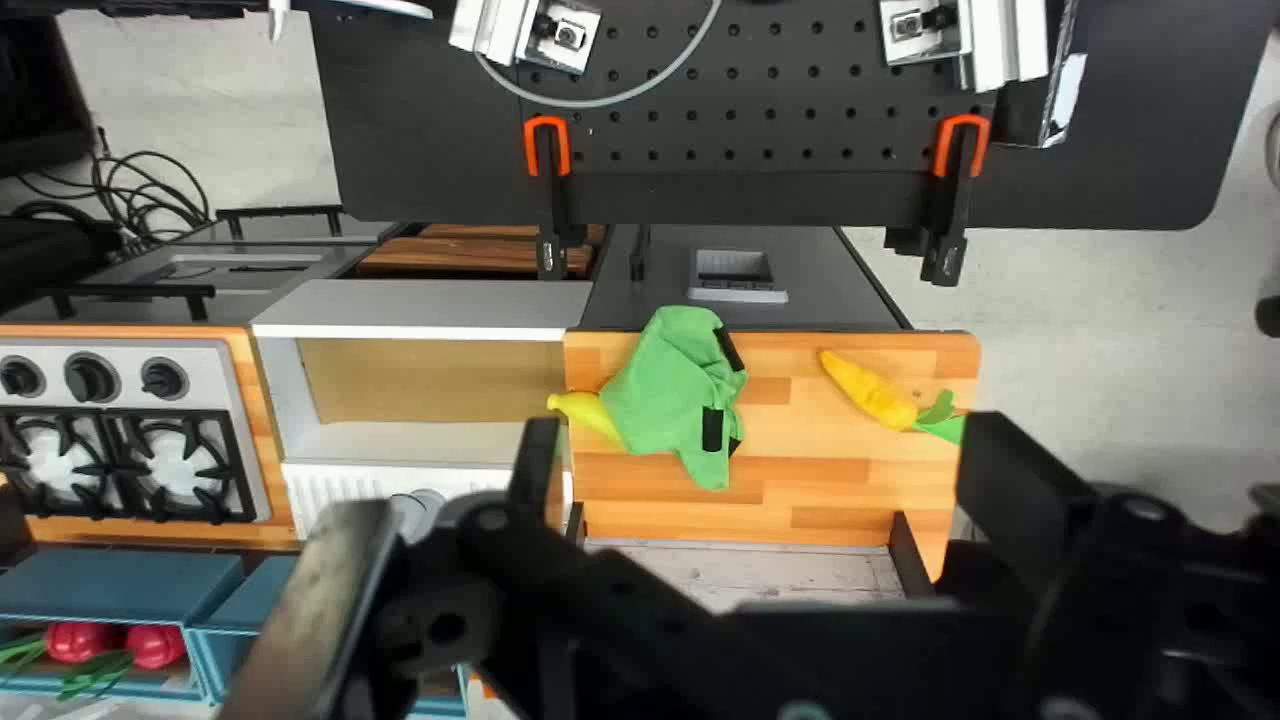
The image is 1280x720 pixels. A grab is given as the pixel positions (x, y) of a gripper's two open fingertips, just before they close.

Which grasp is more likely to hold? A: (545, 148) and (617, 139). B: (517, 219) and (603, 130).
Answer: B

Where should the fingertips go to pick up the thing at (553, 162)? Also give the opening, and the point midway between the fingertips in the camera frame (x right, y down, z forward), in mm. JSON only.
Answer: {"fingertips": [[522, 191], [580, 191]], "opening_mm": 40, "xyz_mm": [-60, -115, 498]}

